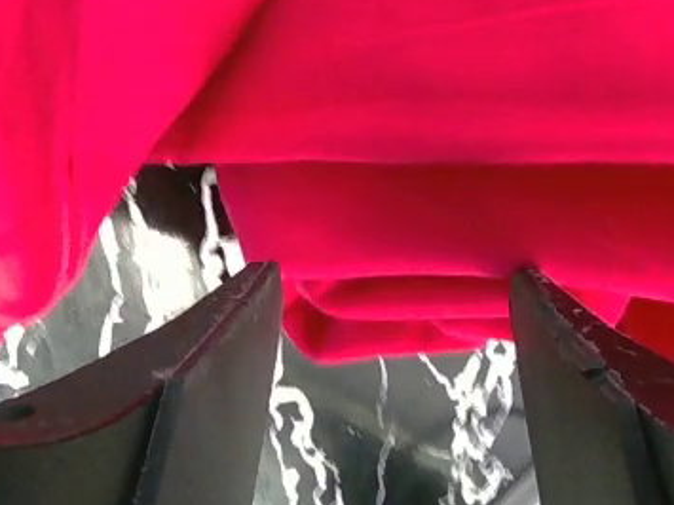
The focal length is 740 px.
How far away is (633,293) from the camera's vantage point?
5.57 inches

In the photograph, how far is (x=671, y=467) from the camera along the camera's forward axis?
0.062 meters

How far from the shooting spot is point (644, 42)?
0.432 feet

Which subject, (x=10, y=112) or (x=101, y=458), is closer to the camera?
(x=101, y=458)

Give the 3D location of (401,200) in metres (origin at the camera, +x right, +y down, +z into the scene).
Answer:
(0.014, -0.012, 0.162)

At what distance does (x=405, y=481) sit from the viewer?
1.154 feet

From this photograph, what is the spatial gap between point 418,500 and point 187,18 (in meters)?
0.270

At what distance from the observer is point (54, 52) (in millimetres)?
174

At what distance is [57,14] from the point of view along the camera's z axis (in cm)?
17.2

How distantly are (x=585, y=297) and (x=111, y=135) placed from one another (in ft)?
0.366

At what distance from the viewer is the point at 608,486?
8.1 cm

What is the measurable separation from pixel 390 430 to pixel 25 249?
19.4 centimetres

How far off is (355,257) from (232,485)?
0.221ft

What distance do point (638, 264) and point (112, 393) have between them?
0.323 feet

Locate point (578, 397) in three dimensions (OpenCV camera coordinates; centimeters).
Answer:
(3.1, 1.9, 9.4)

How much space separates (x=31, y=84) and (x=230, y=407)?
0.107 m

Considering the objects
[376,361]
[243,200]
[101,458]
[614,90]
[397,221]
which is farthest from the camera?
[376,361]

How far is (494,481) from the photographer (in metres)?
0.414

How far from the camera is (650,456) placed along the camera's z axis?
0.222ft

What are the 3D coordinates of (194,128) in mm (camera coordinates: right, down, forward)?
(-33, -30, 177)

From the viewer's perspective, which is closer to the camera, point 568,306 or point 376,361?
point 568,306

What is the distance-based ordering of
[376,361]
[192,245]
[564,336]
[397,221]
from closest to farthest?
1. [564,336]
2. [397,221]
3. [192,245]
4. [376,361]
